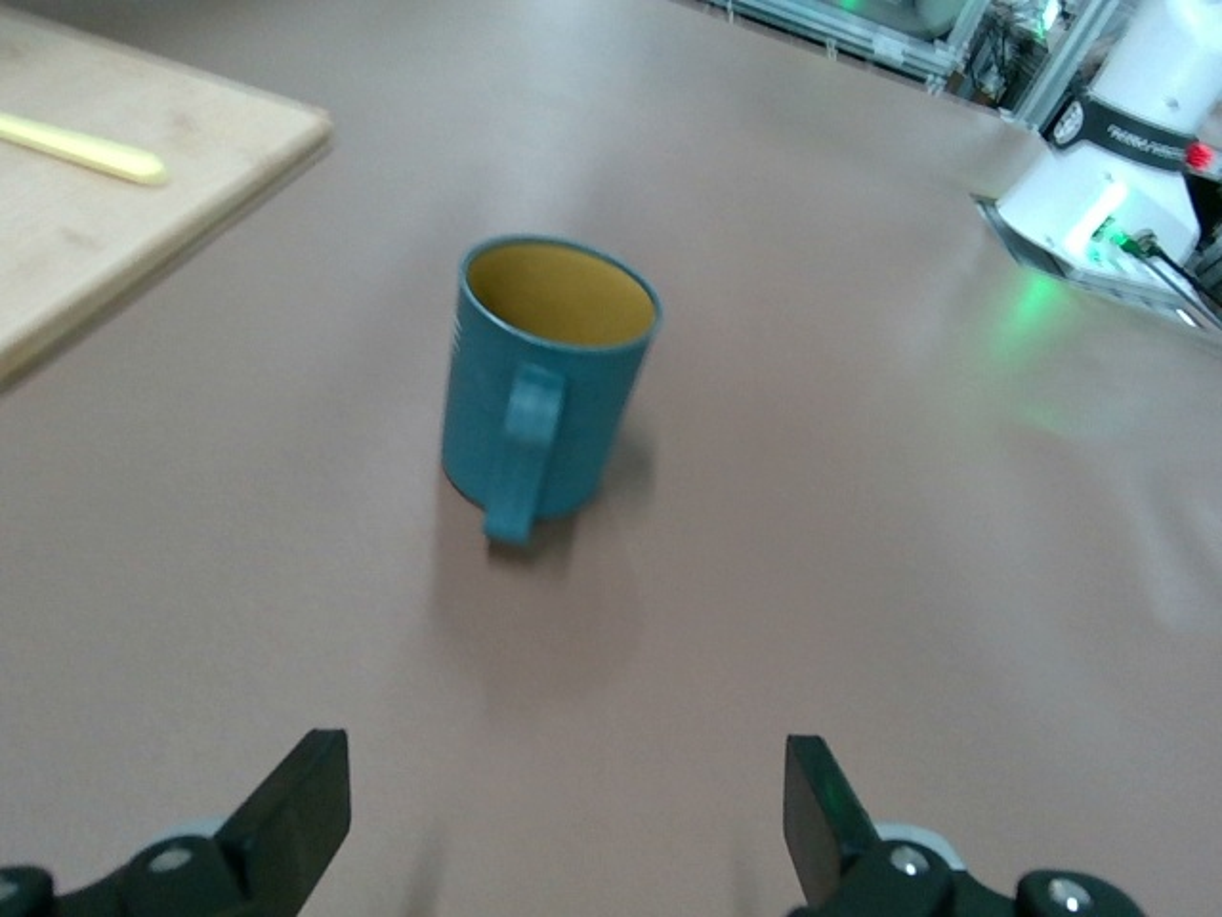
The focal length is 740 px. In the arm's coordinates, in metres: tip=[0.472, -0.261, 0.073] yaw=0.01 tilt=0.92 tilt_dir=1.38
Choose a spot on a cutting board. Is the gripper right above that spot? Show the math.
Cutting board: pixel (86, 234)
Going straight down, the gripper lands at: (518, 866)
Gap right in the picture ≈ -0.237 m
Gap up in the picture ≈ 0.265 m
Picture right, in the arm's axes = (cos(yaw), sin(yaw)) = (cos(0.01), sin(0.01)) = (1.000, 0.010)
Picture up, in the arm's axes = (-sin(yaw), cos(yaw)) = (-0.010, 1.000)
Move = gap right · picture right + gap up · picture up = -0.237 · (1.000, 0.010) + 0.265 · (-0.010, 1.000) = (-0.240, 0.263) m
Target = tip + move = (0.472, -0.261) + (-0.240, 0.263) = (0.232, 0.002) m
Distance to move = √((-0.240)² + 0.263²) = 0.356 m
Lined up (within 0.02 m)? 0.356 ≥ 0.02, so no
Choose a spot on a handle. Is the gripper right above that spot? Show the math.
Handle: pixel (537, 400)
Going straight down, the gripper lands at: (518, 866)
Gap right in the picture ≈ -0.015 m (measured parallel to the ground, though from here the point appears right of the landing spot)
Gap up in the picture ≈ 0.125 m
Picture right, in the arm's axes = (cos(yaw), sin(yaw)) = (cos(0.01), sin(0.01)) = (1.000, 0.010)
Picture up, in the arm's axes = (-sin(yaw), cos(yaw)) = (-0.010, 1.000)
Move = gap right · picture right + gap up · picture up = -0.015 · (1.000, 0.010) + 0.125 · (-0.010, 1.000) = (-0.016, 0.125) m
Target = tip + move = (0.472, -0.261) + (-0.016, 0.125) = (0.456, -0.136) m
Distance to move = √((-0.016)² + 0.125²) = 0.126 m
Lined up (within 0.02 m)? 0.126 ≥ 0.02, so no
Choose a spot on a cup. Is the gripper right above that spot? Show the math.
Cup: pixel (558, 323)
Going straight down, the gripper lands at: (518, 866)
Gap right in the picture ≈ -0.007 m (measured parallel to the ground, though from here the point appears right of the landing spot)
Gap up in the picture ≈ 0.206 m
Picture right, in the arm's axes = (cos(yaw), sin(yaw)) = (cos(0.01), sin(0.01)) = (1.000, 0.010)
Picture up, in the arm's axes = (-sin(yaw), cos(yaw)) = (-0.010, 1.000)
Move = gap right · picture right + gap up · picture up = -0.007 · (1.000, 0.010) + 0.206 · (-0.010, 1.000) = (-0.009, 0.206) m
Target = tip + move = (0.472, -0.261) + (-0.009, 0.206) = (0.463, -0.055) m
Distance to move = √((-0.009)² + 0.206²) = 0.206 m
Lined up (within 0.02 m)? 0.206 ≥ 0.02, so no
